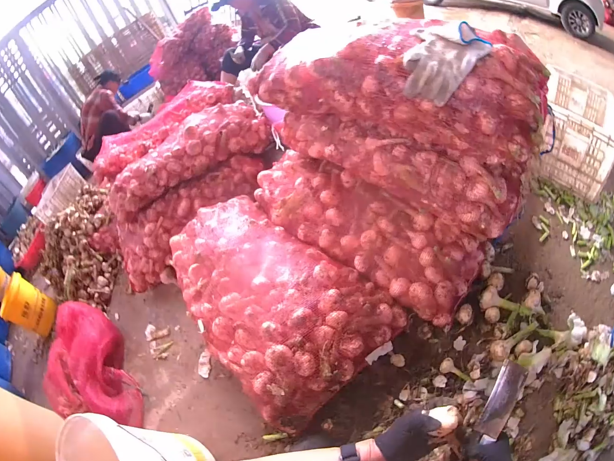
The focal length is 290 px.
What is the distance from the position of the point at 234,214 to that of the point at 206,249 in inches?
5.87

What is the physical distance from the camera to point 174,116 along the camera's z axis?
1.283m

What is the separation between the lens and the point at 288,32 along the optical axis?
1.165 meters

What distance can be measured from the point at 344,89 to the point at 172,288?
0.877 metres

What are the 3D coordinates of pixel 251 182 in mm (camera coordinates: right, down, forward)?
(-208, -176, 1035)

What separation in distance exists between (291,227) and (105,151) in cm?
90.4

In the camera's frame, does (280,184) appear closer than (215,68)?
Yes

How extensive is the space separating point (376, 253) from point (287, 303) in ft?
0.786

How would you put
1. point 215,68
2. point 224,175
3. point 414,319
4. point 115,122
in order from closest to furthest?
point 414,319 → point 224,175 → point 115,122 → point 215,68

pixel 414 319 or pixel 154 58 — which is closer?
pixel 414 319

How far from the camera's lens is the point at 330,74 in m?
0.494

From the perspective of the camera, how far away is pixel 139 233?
0.919 m

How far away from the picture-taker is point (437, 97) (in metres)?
0.396

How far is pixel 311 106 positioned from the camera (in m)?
0.605

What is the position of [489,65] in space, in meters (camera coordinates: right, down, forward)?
(0.305, -0.270, 0.339)

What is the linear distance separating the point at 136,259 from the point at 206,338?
0.442 m

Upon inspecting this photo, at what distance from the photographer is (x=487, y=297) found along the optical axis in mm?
579

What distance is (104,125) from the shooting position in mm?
1620

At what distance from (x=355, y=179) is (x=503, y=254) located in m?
0.490

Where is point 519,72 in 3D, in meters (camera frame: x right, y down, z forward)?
(0.369, -0.267, 0.329)

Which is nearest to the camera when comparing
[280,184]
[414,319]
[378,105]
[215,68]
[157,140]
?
[378,105]

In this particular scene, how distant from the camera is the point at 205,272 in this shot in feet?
2.360

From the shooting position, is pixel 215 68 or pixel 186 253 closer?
pixel 186 253
